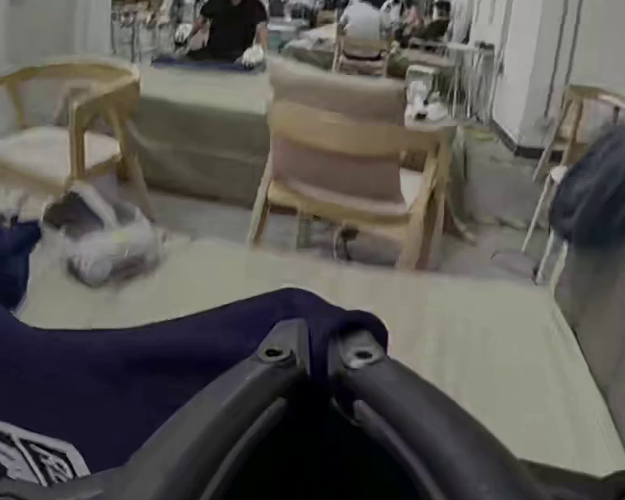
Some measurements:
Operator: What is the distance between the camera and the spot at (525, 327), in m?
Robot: 0.800
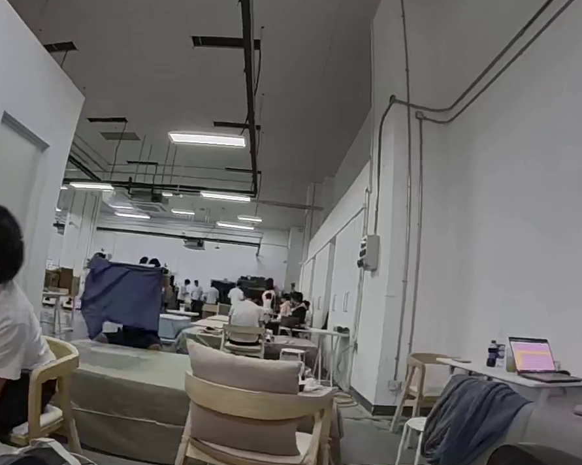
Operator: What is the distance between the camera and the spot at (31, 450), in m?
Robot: 0.666
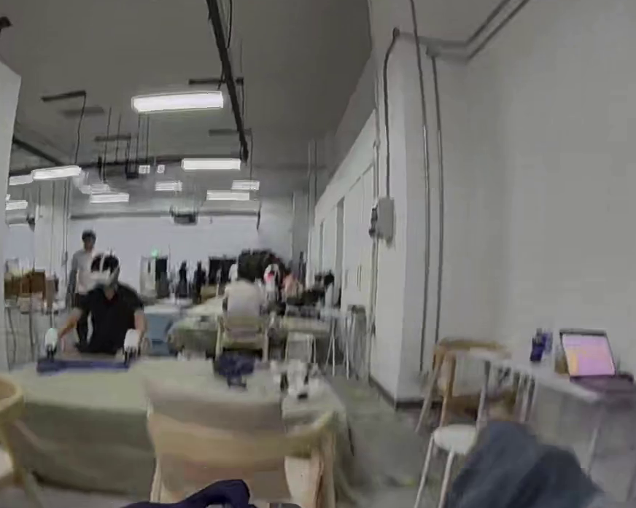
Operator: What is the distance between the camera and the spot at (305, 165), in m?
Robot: 8.219
